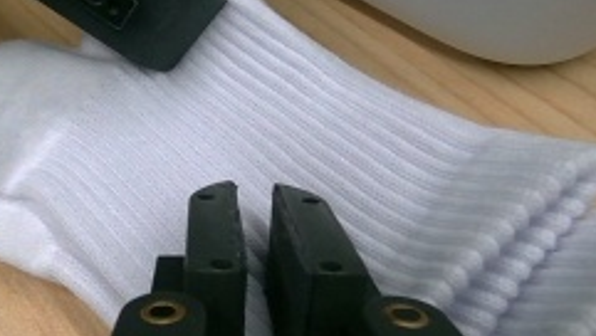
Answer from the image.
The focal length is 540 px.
[request] Give me the range from the camera to the surface at <436, 119>.
[reply] 12.5 cm
[request] Between the surface at <265, 255> and the surface at <592, 67>, how far is it?
[reply] 10.3 cm
[request] How far from the camera would you say the sock near <330, 139> is?
[reply] 12.4 cm
[request] the surface at <349, 55> further from lens than the surface at <265, 255>
Answer yes or no.
[reply] yes
[request] I'd like to know the distance between the surface at <349, 55> and the sock near <330, 139>.
[reply] 3.9 cm
[request] Determine the distance from the surface at <515, 181> to the surface at <142, 139>.
[reply] 7.9 cm
[request] By how much does the camera's distance to the surface at <429, 53> exceed its distance to the surface at <142, 139>?
[reply] 3.1 cm
[request] What's the camera depth reading for the surface at <592, 67>?
[reply] 15.3 cm
